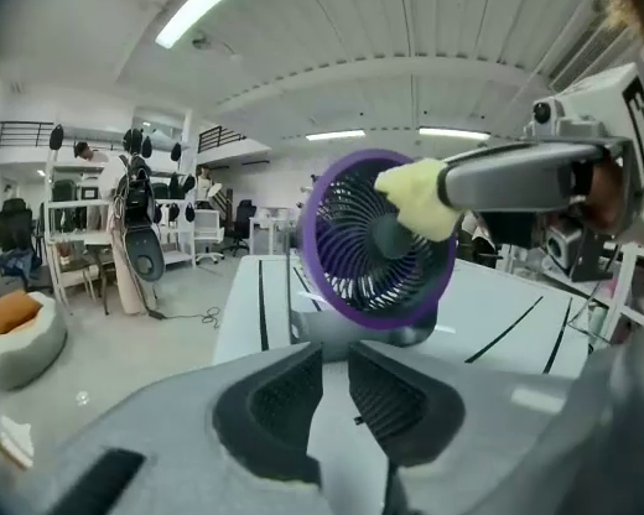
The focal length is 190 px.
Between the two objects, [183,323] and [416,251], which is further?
[183,323]

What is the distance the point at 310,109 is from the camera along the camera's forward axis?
2970 millimetres

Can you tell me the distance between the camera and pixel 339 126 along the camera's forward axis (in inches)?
141.83

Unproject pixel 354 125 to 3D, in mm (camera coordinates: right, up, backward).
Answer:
(674, 2854, -3461)

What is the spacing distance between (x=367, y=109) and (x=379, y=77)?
92.8 centimetres

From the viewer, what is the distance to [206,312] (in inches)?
67.30

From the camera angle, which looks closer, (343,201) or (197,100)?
(343,201)

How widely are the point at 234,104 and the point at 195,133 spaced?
0.857 m

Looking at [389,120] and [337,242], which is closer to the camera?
[337,242]

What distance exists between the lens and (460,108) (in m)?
2.058

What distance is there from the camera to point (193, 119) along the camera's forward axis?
98.02 inches

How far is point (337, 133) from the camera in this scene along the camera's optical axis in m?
3.168

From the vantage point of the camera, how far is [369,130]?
3607 millimetres

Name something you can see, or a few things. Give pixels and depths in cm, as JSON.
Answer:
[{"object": "fan", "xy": [367, 249], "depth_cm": 17.2}]

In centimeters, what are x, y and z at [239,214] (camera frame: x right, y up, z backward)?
(-175.9, 89.6, -377.1)

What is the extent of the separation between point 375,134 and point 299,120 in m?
1.791

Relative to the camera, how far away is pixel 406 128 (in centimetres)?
319.6

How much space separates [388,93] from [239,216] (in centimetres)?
359.6
